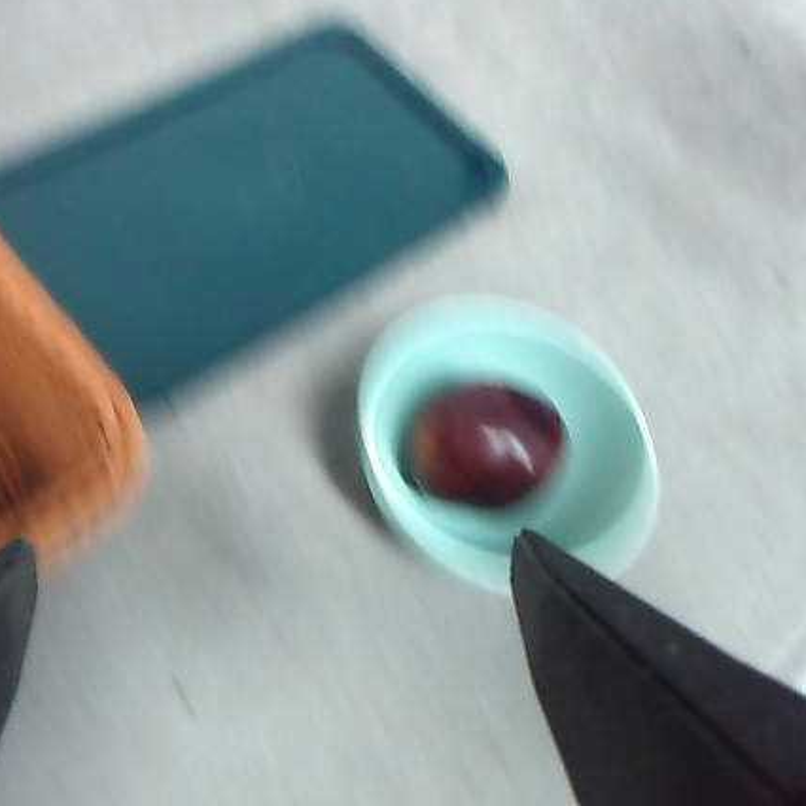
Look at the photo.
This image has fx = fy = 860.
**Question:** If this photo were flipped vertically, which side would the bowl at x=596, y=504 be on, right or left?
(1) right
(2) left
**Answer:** (1)

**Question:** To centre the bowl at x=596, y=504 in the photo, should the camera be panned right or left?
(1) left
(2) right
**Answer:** (2)

